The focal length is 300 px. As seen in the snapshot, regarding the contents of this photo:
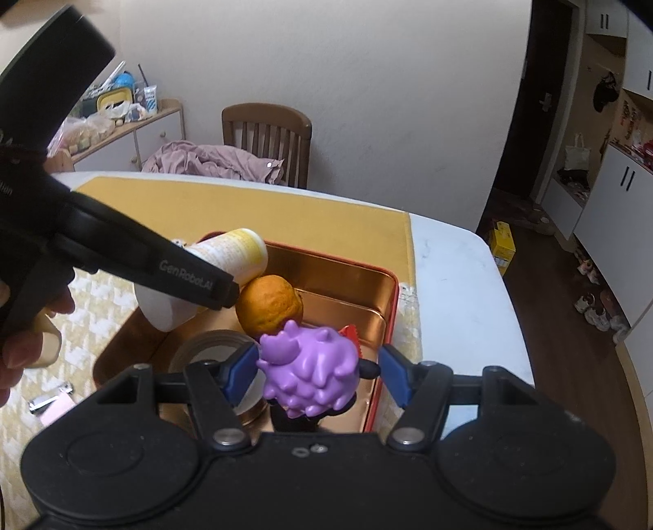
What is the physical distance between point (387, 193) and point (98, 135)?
1.073 metres

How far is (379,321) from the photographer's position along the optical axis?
275 millimetres

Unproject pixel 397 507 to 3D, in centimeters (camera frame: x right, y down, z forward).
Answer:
(1.3, 3.8, 3.8)

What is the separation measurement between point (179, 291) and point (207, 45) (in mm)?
1229

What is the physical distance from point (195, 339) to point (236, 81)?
1.107 m

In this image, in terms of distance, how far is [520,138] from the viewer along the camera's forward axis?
6.798 feet

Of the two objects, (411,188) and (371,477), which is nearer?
(371,477)

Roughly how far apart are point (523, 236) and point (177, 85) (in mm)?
2395

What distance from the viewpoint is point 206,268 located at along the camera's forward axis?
0.119 meters

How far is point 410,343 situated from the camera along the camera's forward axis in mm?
275

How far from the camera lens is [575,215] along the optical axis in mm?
1725

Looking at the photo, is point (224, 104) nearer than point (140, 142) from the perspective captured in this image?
No

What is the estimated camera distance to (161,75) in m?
0.944

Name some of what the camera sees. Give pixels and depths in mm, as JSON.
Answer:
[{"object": "purple toy", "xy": [312, 377], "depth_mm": 122}]

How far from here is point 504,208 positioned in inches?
85.93

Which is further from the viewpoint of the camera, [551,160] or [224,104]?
[551,160]

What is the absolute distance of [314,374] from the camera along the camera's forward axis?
122 mm

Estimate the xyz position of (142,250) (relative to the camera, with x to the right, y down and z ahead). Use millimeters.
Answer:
(-59, -9, 88)
